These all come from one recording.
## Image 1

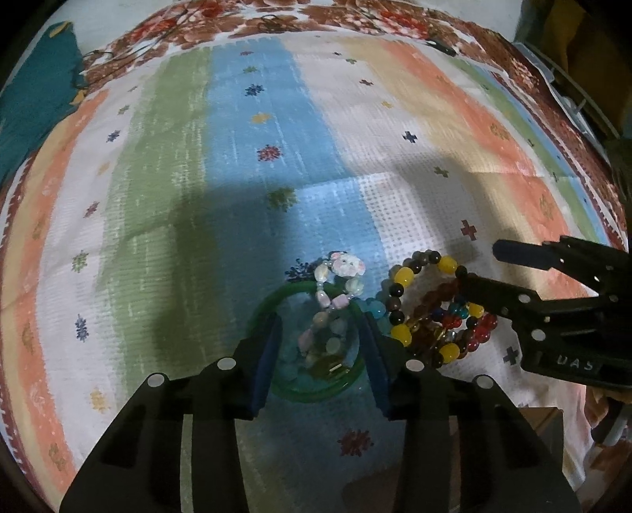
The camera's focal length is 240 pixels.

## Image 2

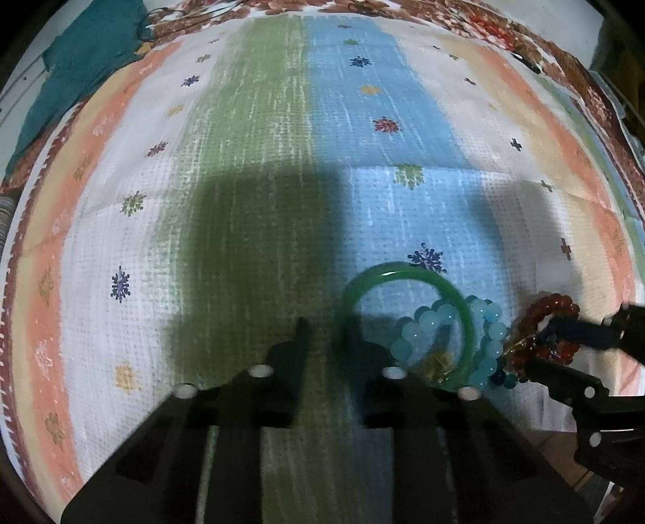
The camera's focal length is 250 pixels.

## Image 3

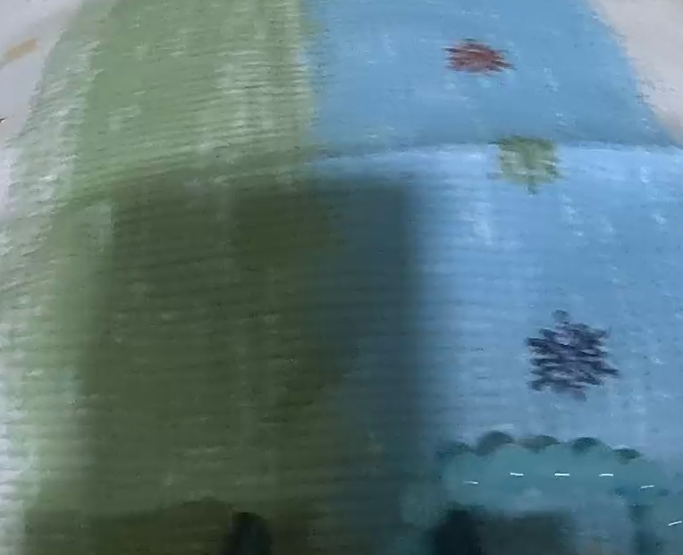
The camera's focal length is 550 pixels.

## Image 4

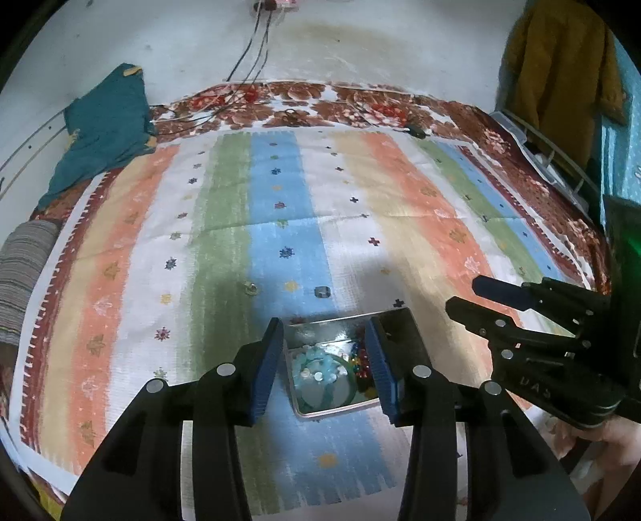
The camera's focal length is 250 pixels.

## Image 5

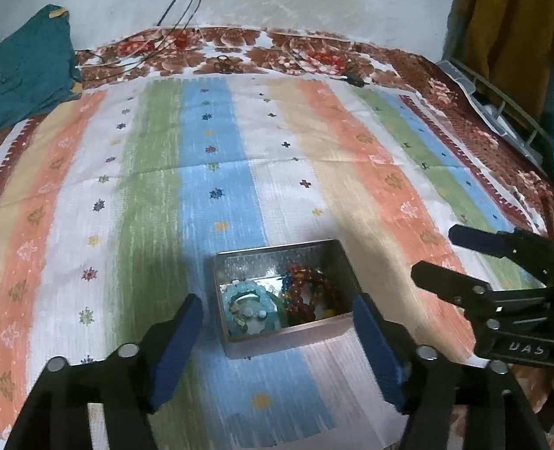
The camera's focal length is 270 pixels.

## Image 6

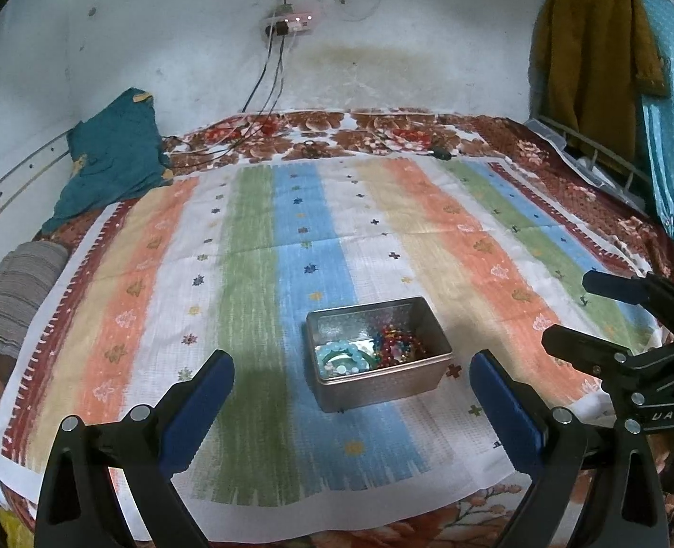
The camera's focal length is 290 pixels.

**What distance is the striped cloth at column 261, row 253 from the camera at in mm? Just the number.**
498

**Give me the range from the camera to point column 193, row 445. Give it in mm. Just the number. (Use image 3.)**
117

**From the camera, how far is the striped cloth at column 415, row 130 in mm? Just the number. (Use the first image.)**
219

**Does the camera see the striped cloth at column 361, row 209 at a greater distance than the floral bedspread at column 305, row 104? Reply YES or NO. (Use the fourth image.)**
NO

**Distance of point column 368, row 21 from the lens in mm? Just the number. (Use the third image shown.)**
193

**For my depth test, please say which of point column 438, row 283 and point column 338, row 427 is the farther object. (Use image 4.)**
point column 438, row 283

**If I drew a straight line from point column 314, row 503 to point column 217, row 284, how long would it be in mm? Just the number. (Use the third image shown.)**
60

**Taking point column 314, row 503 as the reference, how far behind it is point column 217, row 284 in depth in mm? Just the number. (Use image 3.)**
27

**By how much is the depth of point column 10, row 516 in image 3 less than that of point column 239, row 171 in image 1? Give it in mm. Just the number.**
72

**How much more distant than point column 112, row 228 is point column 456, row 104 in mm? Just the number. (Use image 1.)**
116

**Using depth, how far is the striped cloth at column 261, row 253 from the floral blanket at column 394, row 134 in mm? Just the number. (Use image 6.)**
724

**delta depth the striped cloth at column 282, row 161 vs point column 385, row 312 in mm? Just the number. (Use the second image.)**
26

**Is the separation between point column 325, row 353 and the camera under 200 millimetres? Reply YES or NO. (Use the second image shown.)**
YES

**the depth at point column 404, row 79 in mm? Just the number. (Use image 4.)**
822

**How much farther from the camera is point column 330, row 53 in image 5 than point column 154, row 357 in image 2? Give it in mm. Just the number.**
742

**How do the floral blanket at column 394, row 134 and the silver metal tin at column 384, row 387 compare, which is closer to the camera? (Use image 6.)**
silver metal tin

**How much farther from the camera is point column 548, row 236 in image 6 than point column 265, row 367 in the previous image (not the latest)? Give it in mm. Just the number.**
311

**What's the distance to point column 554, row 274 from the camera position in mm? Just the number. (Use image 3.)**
136

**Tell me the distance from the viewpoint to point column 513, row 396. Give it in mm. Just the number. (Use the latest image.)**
74

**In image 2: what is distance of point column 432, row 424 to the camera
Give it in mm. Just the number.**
55

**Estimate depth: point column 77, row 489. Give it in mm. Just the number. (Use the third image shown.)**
112

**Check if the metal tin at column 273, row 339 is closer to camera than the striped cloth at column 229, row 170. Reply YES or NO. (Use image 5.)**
YES

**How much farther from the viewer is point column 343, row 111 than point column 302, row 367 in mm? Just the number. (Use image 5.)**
388

